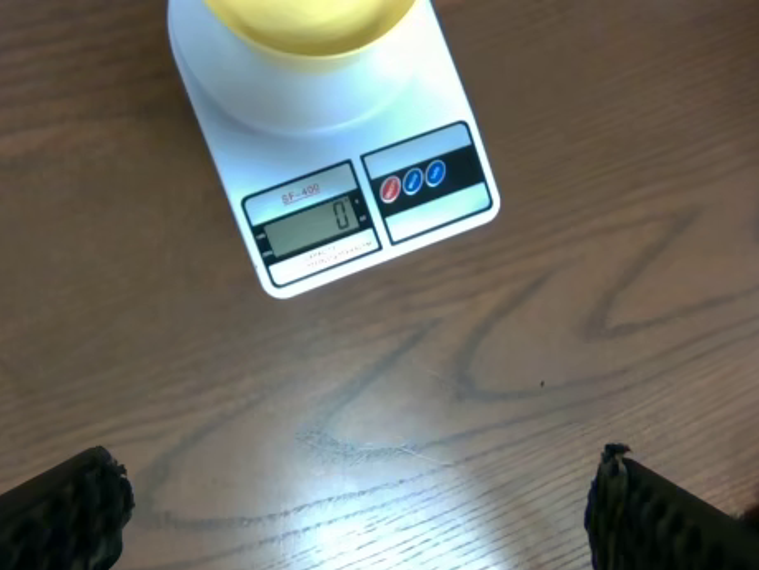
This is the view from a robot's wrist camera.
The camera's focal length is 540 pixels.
Operator: How far should the end effector advance along its axis to be level with the scale at (345, 157) (centimetres)? Round it.
Robot: 24
Operator: Does the end effector need a leftward or rightward shift to align with the scale at (345, 157)?
Robot: left
